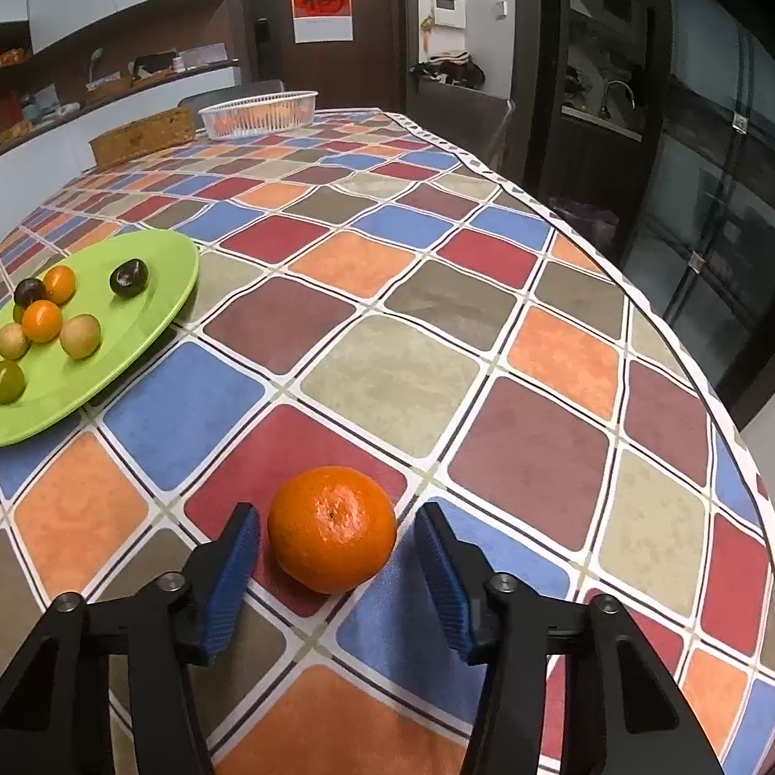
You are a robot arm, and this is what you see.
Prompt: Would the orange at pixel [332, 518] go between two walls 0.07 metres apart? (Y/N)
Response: Y.

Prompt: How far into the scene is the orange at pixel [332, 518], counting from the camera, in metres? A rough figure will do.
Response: 0.10

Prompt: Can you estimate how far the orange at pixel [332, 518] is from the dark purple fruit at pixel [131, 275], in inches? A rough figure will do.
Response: 8

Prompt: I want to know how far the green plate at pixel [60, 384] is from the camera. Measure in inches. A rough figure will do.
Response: 7

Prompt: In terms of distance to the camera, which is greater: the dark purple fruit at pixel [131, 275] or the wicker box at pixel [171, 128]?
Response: wicker box

